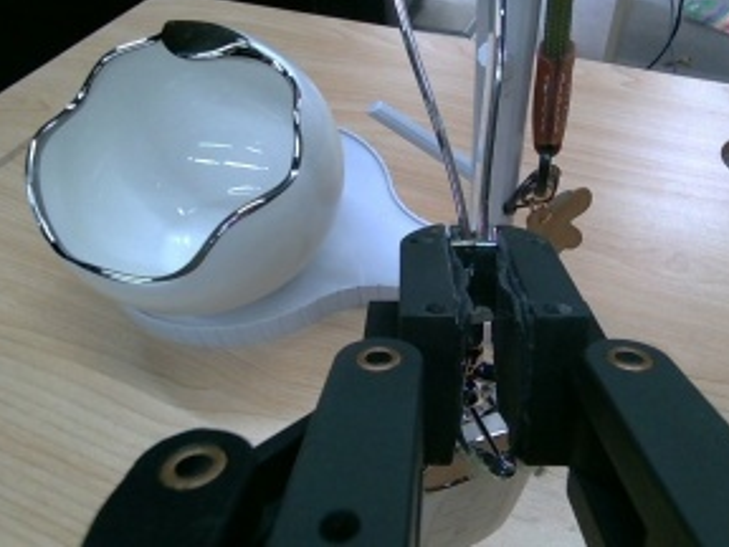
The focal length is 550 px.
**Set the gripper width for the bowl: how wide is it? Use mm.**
122

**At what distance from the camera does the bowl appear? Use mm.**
289

